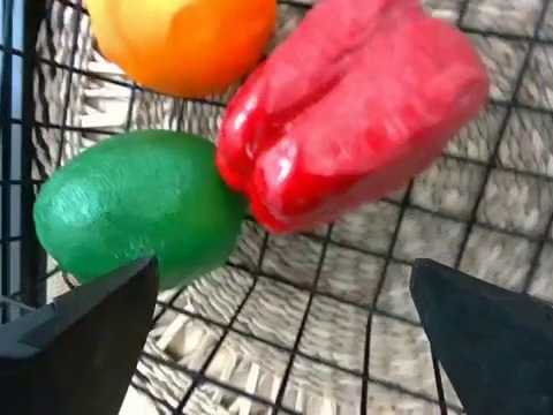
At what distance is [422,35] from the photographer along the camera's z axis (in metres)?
0.106

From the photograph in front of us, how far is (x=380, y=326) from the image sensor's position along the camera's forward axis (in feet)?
0.586

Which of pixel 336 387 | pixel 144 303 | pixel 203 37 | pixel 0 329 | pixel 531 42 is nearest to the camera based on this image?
pixel 0 329

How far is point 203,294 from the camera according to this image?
193 millimetres

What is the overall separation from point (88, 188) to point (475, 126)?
0.154 meters

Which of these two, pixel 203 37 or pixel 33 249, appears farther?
pixel 33 249

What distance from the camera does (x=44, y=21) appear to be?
0.187m

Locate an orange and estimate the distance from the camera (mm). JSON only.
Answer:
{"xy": [182, 40], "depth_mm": 121}

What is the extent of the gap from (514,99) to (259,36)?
105mm

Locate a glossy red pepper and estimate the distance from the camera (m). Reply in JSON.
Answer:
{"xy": [349, 110], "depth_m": 0.107}

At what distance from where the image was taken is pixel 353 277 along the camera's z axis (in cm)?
17.7

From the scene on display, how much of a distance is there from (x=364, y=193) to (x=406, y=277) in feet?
0.220

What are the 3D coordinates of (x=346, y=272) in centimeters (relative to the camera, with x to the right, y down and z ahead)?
(3.3, 3.1, 17.7)

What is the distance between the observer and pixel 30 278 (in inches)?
8.41

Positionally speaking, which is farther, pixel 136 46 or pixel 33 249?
pixel 33 249

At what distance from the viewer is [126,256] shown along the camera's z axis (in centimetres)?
13.0

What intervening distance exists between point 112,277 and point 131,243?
45 mm

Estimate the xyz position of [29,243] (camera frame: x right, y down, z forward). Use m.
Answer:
(-0.145, 0.021, 0.210)

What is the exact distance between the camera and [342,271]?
6.99 inches

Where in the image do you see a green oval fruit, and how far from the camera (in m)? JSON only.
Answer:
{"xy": [136, 208], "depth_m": 0.129}
